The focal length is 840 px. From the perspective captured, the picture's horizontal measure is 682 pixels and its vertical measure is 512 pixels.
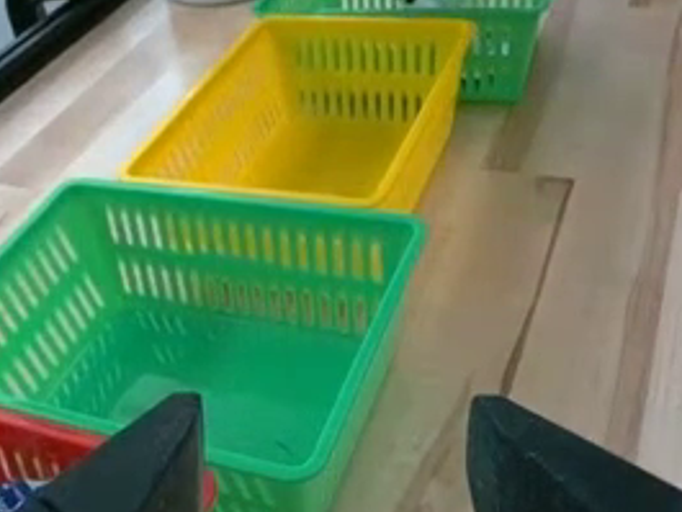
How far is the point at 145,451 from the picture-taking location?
83mm

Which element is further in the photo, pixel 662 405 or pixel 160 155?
pixel 160 155

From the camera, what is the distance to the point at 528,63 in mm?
433

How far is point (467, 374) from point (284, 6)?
0.26 meters

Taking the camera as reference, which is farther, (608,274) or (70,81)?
(70,81)

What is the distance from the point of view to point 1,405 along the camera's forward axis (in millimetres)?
237

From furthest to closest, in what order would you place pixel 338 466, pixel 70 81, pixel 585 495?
pixel 70 81 > pixel 338 466 > pixel 585 495

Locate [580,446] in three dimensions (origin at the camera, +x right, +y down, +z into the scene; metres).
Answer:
(0.025, 0.020, 0.091)

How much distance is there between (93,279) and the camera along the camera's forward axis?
33.9cm

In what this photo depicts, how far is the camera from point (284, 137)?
438 mm

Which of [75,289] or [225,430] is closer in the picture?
[225,430]

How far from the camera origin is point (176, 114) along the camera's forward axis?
363 millimetres

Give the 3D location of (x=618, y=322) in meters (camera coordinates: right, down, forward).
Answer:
(0.101, 0.025, 0.317)

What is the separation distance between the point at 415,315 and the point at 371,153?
0.12 m

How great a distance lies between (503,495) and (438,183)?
1.029 ft

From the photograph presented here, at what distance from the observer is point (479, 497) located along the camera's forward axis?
3.96 inches

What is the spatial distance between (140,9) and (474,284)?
0.39 meters

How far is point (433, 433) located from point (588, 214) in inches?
5.32

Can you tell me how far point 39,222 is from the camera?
1.032 ft

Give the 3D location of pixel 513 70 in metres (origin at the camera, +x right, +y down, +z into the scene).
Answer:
(0.085, -0.093, 0.432)

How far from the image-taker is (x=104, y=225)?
0.33 m

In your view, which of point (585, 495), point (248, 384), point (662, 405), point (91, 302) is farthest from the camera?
point (91, 302)

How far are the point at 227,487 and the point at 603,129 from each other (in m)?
0.28
